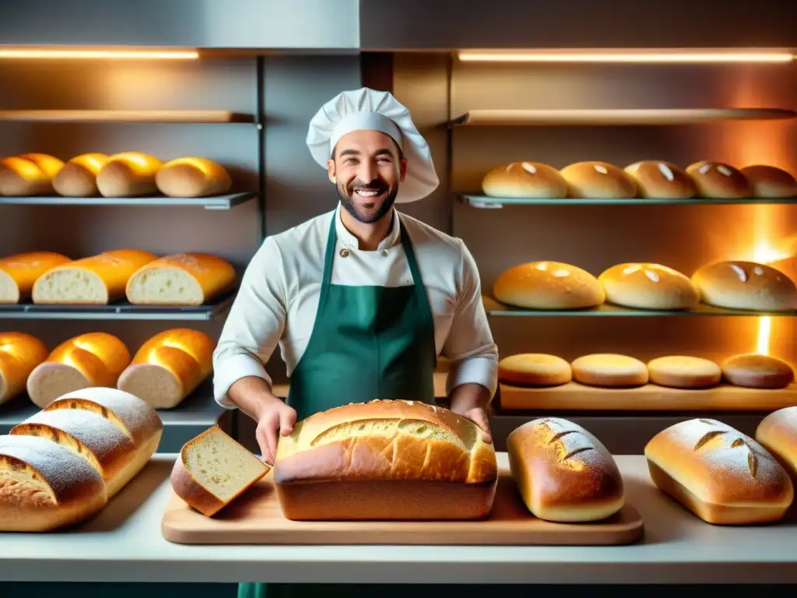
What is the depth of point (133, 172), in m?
2.898
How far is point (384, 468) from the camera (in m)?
1.337
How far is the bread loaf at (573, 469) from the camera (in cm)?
135.8
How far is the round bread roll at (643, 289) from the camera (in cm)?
301.8
